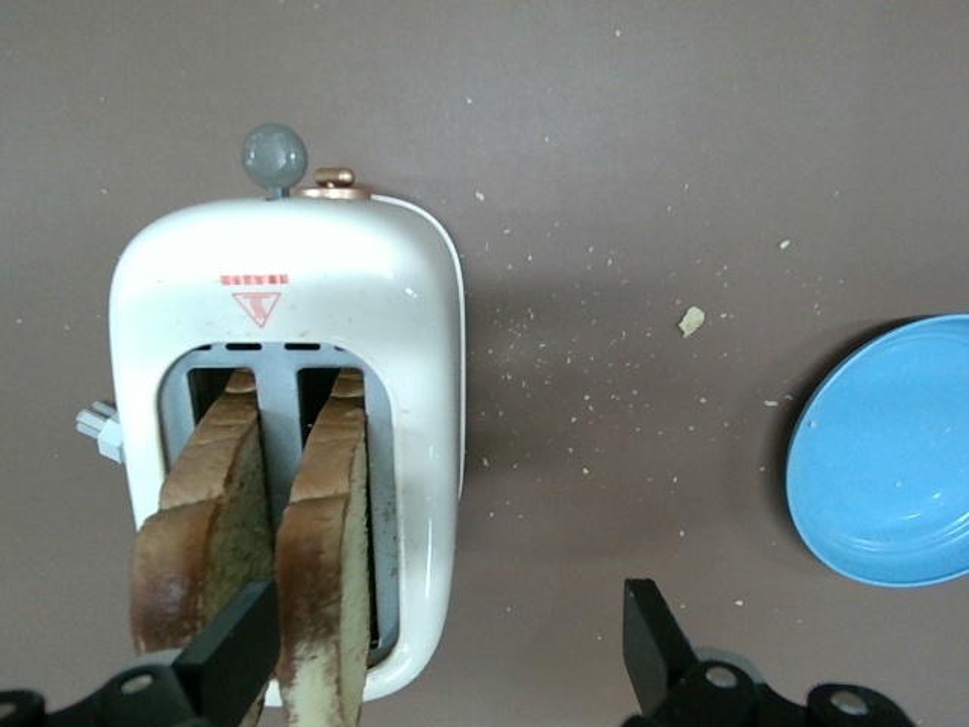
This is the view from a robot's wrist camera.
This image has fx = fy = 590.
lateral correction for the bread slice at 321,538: left
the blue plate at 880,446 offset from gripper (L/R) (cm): 28.2 to the right
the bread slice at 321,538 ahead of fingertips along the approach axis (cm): 0.7
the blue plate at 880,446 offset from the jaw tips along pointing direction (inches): 9.5
